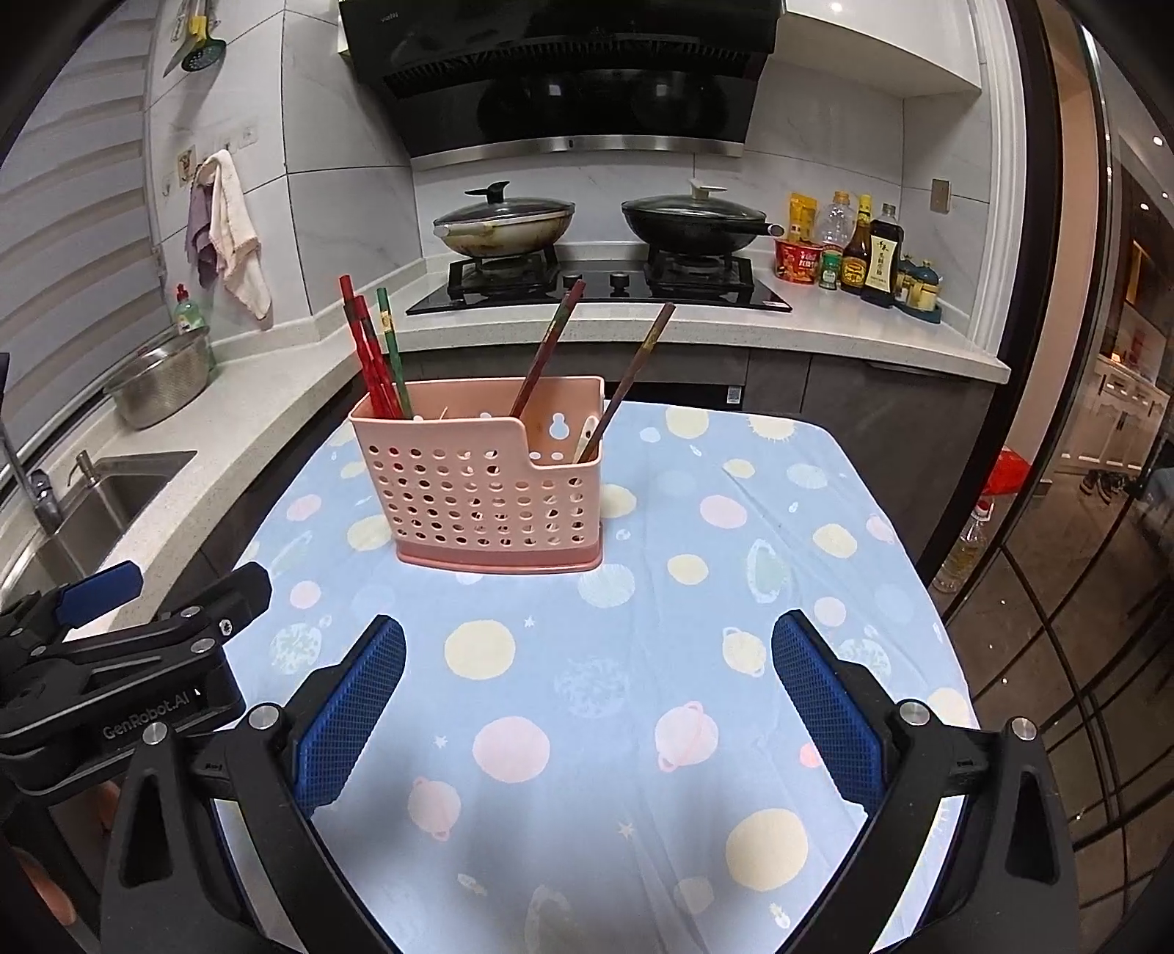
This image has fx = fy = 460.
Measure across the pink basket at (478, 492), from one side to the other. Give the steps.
Real size ~ 15.8 cm
Edge pixels: (476, 379), (479, 571)
Apparent size = sqrt((479 - 476)**2 + (571 - 379)**2) = 192 px
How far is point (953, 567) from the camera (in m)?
1.109
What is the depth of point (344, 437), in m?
0.549
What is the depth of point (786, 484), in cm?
45.5
